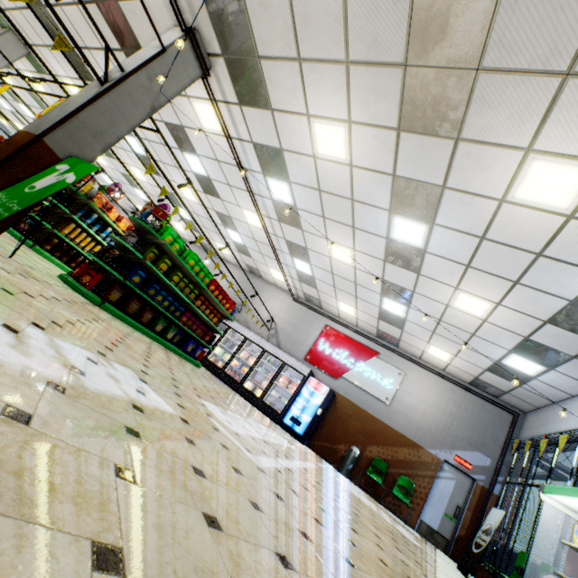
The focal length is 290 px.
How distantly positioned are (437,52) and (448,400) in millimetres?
10351

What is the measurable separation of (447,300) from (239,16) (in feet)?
23.8

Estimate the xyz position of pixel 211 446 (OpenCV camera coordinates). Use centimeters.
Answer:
(-62, 126, 232)

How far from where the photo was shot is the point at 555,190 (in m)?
4.02

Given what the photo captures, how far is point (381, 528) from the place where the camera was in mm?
4516

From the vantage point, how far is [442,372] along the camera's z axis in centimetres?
1080

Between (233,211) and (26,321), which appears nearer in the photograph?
(26,321)

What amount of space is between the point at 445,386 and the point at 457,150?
8.94 m

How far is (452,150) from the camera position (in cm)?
442

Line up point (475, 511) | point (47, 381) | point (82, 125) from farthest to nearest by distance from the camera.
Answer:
point (475, 511) > point (82, 125) > point (47, 381)

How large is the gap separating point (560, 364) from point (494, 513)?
3998 mm

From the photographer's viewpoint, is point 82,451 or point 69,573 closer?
point 69,573

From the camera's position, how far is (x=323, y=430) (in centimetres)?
1064

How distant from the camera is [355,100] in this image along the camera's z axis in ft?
15.4

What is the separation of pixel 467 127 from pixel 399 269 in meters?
3.89

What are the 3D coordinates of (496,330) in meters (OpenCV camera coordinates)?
(5.13, 1.02, 7.15)

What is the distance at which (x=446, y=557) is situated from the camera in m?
7.77

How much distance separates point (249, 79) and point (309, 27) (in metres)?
1.71

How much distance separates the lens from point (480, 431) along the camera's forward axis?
963 centimetres

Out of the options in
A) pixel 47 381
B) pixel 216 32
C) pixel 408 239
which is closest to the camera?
pixel 47 381

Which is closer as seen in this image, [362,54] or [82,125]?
[362,54]

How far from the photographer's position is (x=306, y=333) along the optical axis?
12.8 metres

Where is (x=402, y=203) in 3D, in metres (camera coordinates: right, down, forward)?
(2.26, -1.70, 5.77)
